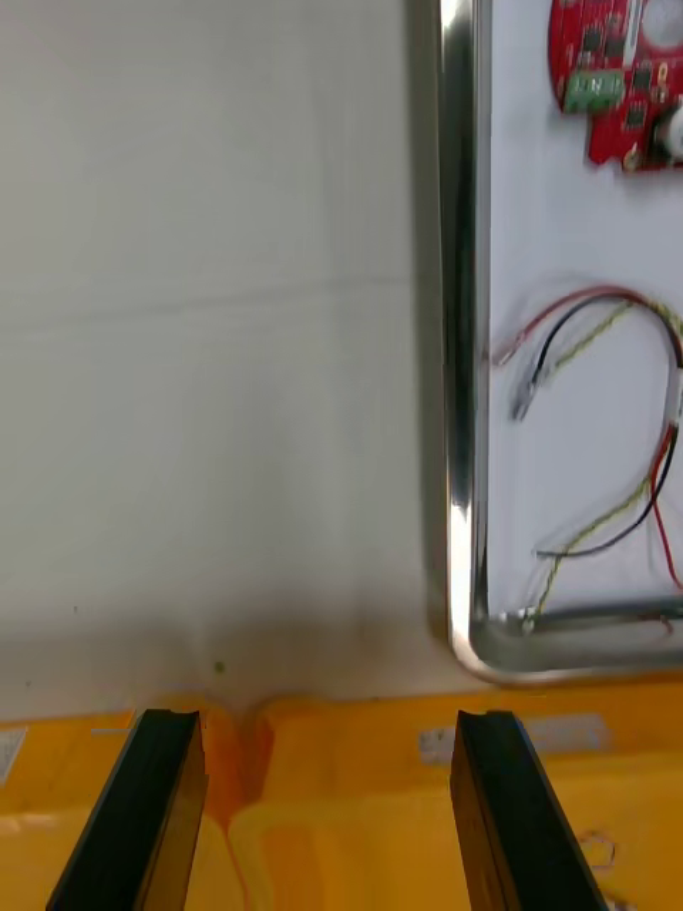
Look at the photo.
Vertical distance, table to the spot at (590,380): 0.00 metres
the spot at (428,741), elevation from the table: 0.03 metres
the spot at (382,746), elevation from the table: 0.03 metres
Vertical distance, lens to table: 0.23 metres
